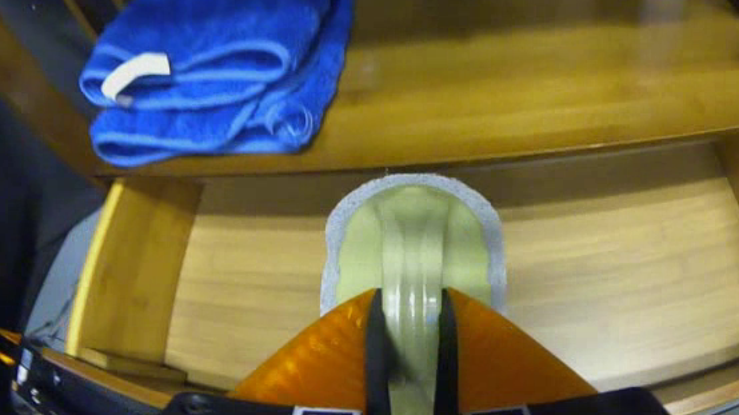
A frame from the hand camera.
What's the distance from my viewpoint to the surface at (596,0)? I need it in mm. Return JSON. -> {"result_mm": 269}
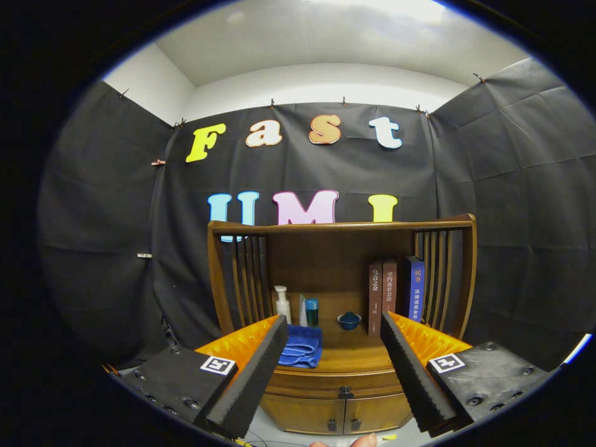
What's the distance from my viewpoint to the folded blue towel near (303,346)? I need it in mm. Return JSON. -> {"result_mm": 396}
